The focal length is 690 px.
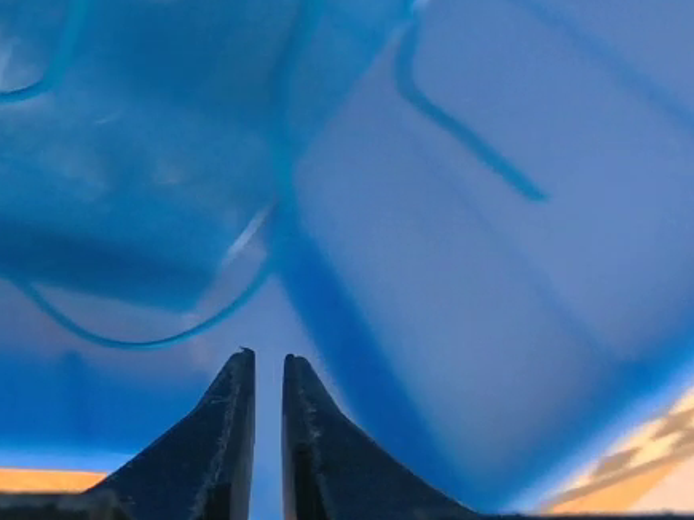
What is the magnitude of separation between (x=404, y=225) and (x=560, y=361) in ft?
0.171

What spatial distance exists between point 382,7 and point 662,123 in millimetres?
75

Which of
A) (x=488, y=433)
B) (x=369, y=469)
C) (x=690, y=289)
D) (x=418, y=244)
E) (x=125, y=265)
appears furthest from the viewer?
(x=125, y=265)

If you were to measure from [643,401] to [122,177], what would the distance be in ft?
0.430

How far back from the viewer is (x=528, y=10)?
16.0 cm

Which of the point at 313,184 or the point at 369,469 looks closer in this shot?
the point at 369,469

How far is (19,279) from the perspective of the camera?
0.180 meters

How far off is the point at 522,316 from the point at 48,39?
119 millimetres

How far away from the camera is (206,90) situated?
17.1 centimetres

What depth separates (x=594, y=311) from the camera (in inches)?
5.54

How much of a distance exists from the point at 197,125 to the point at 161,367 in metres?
0.069

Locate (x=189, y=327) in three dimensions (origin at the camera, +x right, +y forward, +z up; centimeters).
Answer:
(-4.9, 20.9, -2.1)

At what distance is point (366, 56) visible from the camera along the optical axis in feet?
0.606

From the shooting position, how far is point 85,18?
0.482 feet

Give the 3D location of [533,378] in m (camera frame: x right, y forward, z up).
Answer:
(0.038, 0.147, -0.025)

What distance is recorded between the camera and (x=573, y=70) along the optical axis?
151mm

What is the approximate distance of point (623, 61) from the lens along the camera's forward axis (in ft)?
0.468

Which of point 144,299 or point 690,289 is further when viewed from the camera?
point 144,299

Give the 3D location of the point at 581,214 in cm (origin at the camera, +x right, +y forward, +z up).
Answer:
(4.7, 14.5, 0.9)

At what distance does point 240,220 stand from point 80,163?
52 mm

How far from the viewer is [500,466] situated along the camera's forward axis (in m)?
0.149

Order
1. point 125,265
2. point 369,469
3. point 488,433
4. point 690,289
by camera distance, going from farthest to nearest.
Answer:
point 125,265, point 488,433, point 690,289, point 369,469

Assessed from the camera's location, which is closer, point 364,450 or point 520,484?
point 364,450
